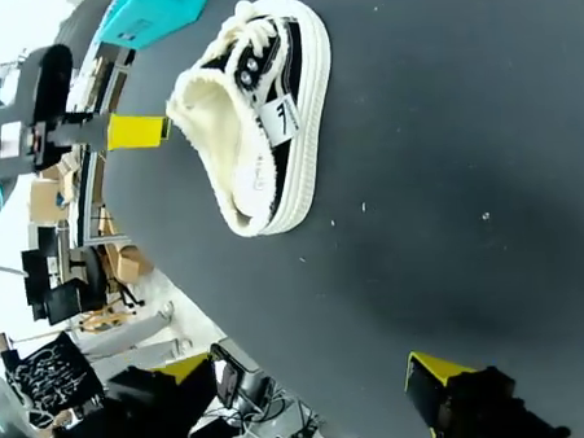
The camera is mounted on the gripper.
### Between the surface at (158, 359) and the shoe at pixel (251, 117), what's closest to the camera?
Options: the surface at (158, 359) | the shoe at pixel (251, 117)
the shoe at pixel (251, 117)

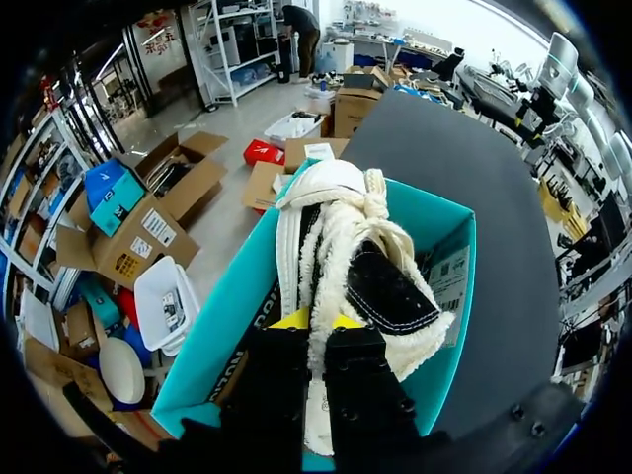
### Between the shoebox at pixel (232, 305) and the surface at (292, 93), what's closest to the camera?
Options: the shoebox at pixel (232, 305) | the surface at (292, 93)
the shoebox at pixel (232, 305)

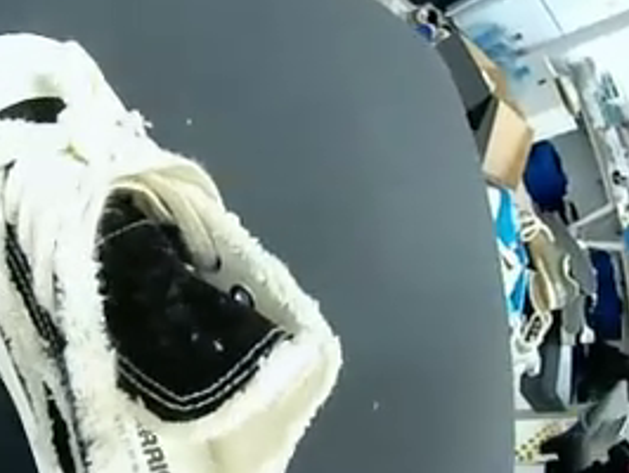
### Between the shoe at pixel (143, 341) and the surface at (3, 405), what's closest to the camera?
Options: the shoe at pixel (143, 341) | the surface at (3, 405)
the shoe at pixel (143, 341)

